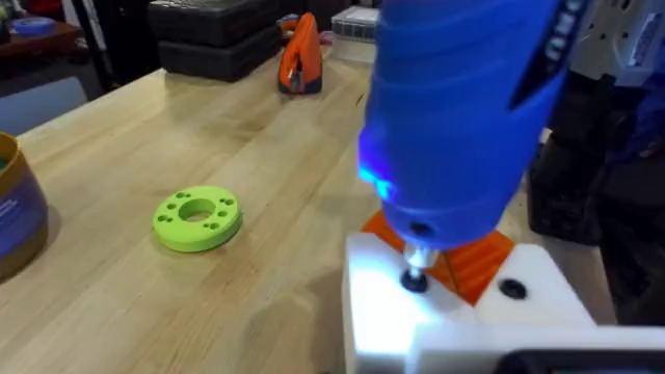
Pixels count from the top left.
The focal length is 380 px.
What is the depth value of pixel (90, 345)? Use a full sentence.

The scene depth at pixel (90, 345) is 300 millimetres.

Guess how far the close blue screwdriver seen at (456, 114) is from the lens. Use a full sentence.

The camera is separated from the close blue screwdriver seen at (456, 114) by 98 millimetres.

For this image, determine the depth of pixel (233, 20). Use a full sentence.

The distance between the camera and pixel (233, 20) comes out to 686 millimetres.

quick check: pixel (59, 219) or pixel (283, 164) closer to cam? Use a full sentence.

Measured from the camera, the closer of pixel (59, 219) and pixel (283, 164) is pixel (59, 219).

